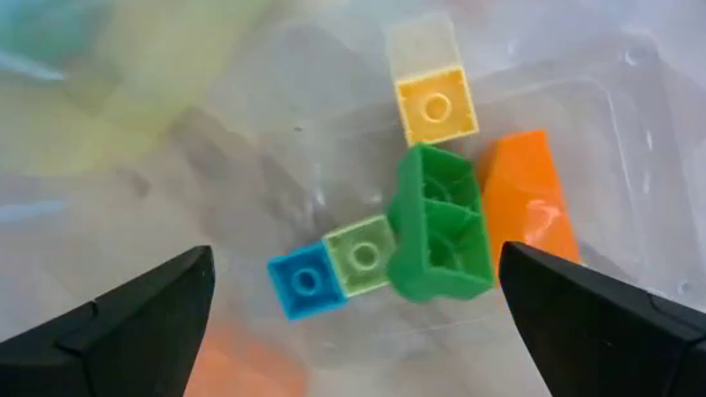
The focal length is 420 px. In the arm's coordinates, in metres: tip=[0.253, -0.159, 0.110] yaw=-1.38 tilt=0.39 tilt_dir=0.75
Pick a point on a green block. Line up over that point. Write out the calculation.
Green block: pixel (451, 244)
Where the gripper would land: (391, 230)
Error right in the picture: about 0.026 m
Error up in the picture: about -0.003 m
Picture right, in the arm's axes = (cos(yaw), sin(yaw)) = (cos(-1.38), sin(-1.38)) = (0.190, -0.982)
Picture up, in the arm's axes = (-sin(yaw), cos(yaw)) = (0.982, 0.190)
Move = error right * picture right + error up * picture up = 0.026 * (0.190, -0.982) + (-0.003) * (0.982, 0.190) = (0.002, -0.026) m
Goal = tip + move = (0.253, -0.159) + (0.002, -0.026) = (0.255, -0.185) m
Distance to move = sqrt(0.002^2 + (-0.026)^2) = 0.026 m
Lined up before moving (within 0.02 m)? 0.026 >= 0.02, so no
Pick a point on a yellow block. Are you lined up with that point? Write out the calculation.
Yellow block: pixel (437, 108)
Where the gripper would land: (391, 230)
Error right in the picture: about 0.020 m
Error up in the picture: about 0.056 m
Picture right, in the arm's axes = (cos(yaw), sin(yaw)) = (cos(-1.38), sin(-1.38)) = (0.190, -0.982)
Picture up, in the arm's axes = (-sin(yaw), cos(yaw)) = (0.982, 0.190)
Move = error right * picture right + error up * picture up = 0.020 * (0.190, -0.982) + 0.056 * (0.982, 0.190) = (0.059, -0.009) m
Goal = tip + move = (0.253, -0.159) + (0.059, -0.009) = (0.312, -0.168) m
Distance to move = sqrt(0.059^2 + (-0.009)^2) = 0.060 m
Lined up (within 0.02 m)? 0.060 >= 0.02, so no
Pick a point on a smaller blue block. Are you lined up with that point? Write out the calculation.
Smaller blue block: pixel (305, 282)
Where the gripper would land: (391, 230)
Error right in the picture: about -0.043 m
Error up in the picture: about -0.027 m
Picture right, in the arm's axes = (cos(yaw), sin(yaw)) = (cos(-1.38), sin(-1.38)) = (0.190, -0.982)
Picture up, in the arm's axes = (-sin(yaw), cos(yaw)) = (0.982, 0.190)
Move = error right * picture right + error up * picture up = -0.043 * (0.190, -0.982) + (-0.027) * (0.982, 0.190) = (-0.035, 0.037) m
Goal = tip + move = (0.253, -0.159) + (-0.035, 0.037) = (0.218, -0.122) m
Distance to move = sqrt((-0.035)^2 + 0.037^2) = 0.051 m
Lined up (within 0.02 m)? 0.051 >= 0.02, so no
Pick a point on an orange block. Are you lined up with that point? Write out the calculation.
Orange block: pixel (523, 203)
Where the gripper would land: (391, 230)
Error right in the picture: about 0.057 m
Error up in the picture: about 0.014 m
Picture right, in the arm's axes = (cos(yaw), sin(yaw)) = (cos(-1.38), sin(-1.38)) = (0.190, -0.982)
Picture up, in the arm's axes = (-sin(yaw), cos(yaw)) = (0.982, 0.190)
Move = error right * picture right + error up * picture up = 0.057 * (0.190, -0.982) + 0.014 * (0.982, 0.190) = (0.025, -0.053) m
Goal = tip + move = (0.253, -0.159) + (0.025, -0.053) = (0.278, -0.212) m
Distance to move = sqrt(0.025^2 + (-0.053)^2) = 0.059 m
Lined up (within 0.02 m)? 0.059 >= 0.02, so no
